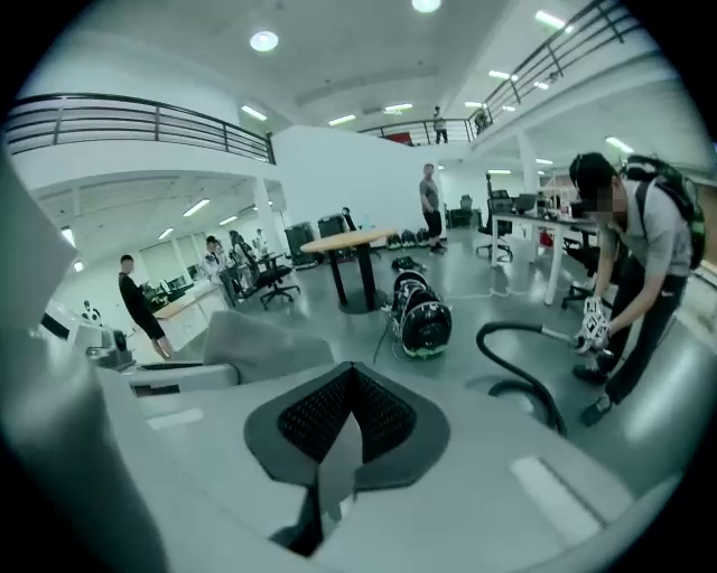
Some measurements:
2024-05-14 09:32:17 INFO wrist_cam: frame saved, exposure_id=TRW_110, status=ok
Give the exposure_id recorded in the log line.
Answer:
The exposure_id is TRW_110.
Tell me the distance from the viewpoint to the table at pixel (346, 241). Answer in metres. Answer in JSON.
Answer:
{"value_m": 1.30}
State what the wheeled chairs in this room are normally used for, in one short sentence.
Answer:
They are normally used for sitting at a desk or workstation.
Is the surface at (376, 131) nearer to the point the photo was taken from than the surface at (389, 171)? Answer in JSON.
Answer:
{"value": false}
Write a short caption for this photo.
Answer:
People work and stand around in a bright, two-level indoor workspace seen through a fisheye lens.
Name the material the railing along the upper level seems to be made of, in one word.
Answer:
Metal
